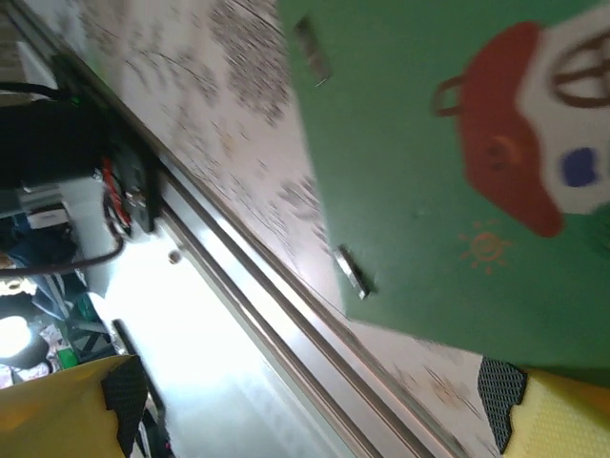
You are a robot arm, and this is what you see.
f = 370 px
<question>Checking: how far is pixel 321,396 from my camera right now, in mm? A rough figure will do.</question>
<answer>179 millimeters.</answer>
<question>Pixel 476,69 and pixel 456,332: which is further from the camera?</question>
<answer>Pixel 456,332.</answer>
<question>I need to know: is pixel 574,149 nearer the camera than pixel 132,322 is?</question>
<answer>Yes.</answer>
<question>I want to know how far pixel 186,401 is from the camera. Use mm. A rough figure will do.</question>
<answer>413 millimeters.</answer>
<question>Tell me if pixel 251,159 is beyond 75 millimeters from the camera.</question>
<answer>Yes.</answer>
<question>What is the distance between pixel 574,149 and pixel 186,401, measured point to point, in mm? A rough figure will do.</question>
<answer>443 millimeters.</answer>
